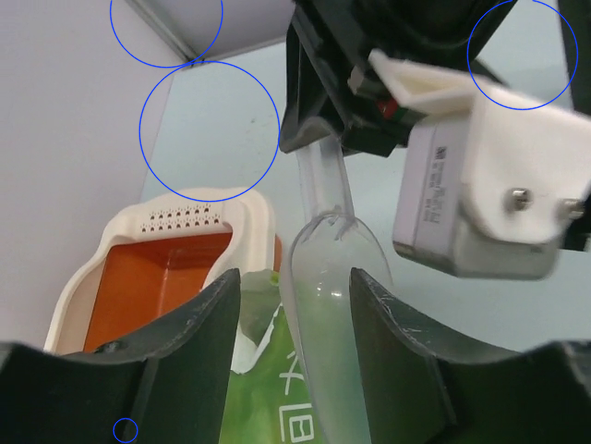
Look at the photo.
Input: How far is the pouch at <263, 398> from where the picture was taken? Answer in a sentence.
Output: I'd estimate 245 mm.
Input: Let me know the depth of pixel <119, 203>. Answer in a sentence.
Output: It's 666 mm away.
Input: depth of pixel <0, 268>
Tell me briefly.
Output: Looks like 492 mm.
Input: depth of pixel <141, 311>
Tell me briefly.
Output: Close to 560 mm.
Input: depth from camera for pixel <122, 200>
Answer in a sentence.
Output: The camera is 672 mm from pixel <122, 200>.
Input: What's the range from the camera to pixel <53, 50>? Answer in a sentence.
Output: It's 564 mm away.
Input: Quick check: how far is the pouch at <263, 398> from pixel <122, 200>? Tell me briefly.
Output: approx 551 mm
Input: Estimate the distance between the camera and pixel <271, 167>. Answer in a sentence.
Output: That's 591 mm.
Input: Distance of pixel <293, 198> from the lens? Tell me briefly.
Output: Depth: 554 mm.
